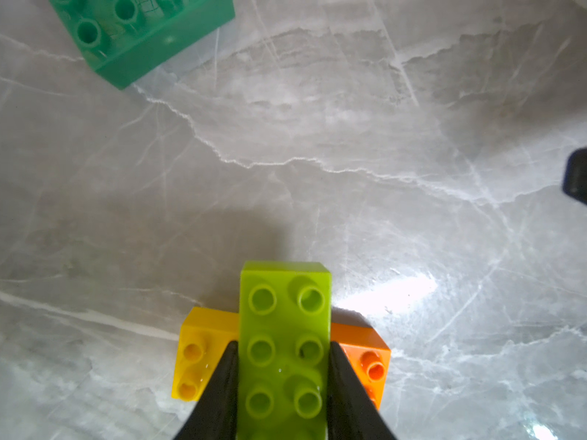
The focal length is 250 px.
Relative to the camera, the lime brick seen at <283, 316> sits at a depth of 8 centimeters.
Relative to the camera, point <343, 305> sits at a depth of 13 centimeters.
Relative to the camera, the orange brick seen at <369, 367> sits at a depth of 11 centimeters.
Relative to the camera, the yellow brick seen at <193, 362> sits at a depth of 10 centimeters.
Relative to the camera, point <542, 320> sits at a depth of 15 centimeters.
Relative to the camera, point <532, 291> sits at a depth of 14 centimeters.
